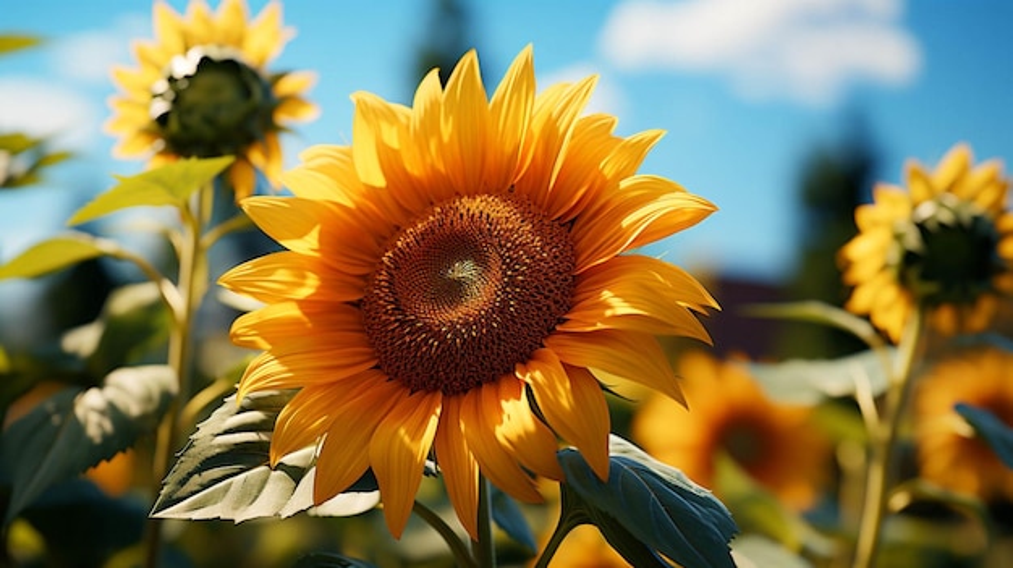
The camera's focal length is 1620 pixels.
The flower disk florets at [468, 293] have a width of 9.5 cm.
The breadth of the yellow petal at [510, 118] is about 1.6 cm.
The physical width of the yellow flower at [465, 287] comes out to 20.0 cm.
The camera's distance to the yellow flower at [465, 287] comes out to 69.8 cm.
